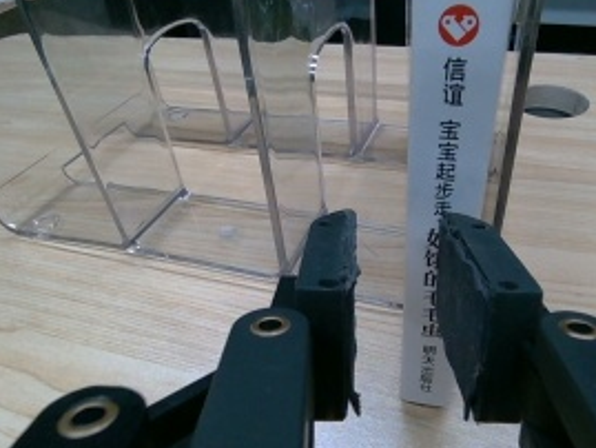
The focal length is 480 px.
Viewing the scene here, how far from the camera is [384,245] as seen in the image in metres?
0.218

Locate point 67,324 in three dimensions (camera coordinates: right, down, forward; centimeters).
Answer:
(-9.4, 4.2, 21.0)

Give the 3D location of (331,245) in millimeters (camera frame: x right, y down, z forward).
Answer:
(6, 4, 88)

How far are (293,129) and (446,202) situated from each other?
0.325 ft

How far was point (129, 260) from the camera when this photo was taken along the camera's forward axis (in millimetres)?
237

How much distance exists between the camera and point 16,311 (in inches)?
8.71

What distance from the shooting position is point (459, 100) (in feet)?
0.285

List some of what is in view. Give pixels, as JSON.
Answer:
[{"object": "clear acrylic file holder", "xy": [165, 151]}]

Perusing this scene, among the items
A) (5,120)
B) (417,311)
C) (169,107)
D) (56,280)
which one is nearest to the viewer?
(417,311)

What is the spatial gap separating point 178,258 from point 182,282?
1.7cm

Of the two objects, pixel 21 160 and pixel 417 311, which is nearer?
pixel 417 311

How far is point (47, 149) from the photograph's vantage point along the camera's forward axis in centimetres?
27.9

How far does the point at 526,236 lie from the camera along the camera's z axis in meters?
0.209

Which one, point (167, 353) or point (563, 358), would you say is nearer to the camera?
point (563, 358)

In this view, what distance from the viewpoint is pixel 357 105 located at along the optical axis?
27.8cm

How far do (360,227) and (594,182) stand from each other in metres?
0.125

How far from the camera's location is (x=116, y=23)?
21.0 centimetres
